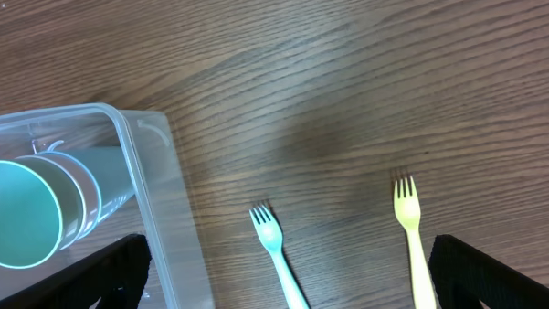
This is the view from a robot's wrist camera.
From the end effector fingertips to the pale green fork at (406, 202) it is 24.3 centimeters.
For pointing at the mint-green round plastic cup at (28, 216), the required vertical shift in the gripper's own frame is down.
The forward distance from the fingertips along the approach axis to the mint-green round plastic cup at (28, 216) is 9.8 centimeters.
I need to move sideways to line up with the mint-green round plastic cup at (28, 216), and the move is 18.6 centimeters to the left.
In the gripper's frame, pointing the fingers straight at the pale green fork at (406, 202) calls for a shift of 12.3 centimeters to the right and 10.9 centimeters down.
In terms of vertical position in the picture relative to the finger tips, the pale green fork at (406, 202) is further up.
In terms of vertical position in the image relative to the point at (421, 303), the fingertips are further up.
